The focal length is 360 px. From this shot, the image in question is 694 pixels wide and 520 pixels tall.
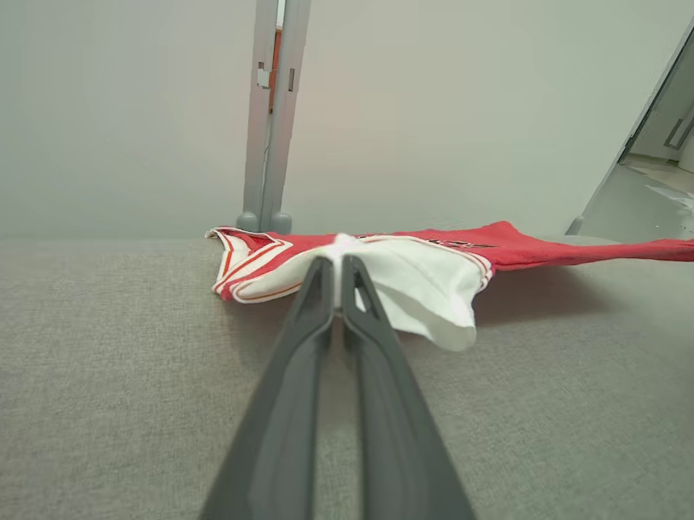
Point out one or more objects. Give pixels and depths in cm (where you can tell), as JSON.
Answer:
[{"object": "garment", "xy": [427, 278]}, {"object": "grey post", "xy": [282, 120], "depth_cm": 59.0}]

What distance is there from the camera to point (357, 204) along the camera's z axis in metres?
0.755

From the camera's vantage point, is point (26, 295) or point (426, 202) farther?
point (426, 202)

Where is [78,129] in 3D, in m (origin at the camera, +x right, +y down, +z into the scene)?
(-0.390, -0.190, 0.475)

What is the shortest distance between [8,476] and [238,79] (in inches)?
21.18

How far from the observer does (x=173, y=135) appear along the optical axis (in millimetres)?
533

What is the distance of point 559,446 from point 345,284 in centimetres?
21.3

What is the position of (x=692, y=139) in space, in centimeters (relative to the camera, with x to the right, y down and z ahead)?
(356.3, -124.2, 364.3)

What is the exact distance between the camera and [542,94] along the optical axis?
778 mm

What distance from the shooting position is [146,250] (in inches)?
12.00

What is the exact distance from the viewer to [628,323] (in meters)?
0.365

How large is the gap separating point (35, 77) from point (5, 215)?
0.730ft

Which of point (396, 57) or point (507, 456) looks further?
point (396, 57)

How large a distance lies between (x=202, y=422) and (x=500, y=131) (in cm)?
82.6

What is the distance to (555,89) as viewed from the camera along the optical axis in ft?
2.573

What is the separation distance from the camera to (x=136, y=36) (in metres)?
0.443

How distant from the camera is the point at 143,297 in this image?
247mm

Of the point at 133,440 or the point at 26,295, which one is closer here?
the point at 133,440
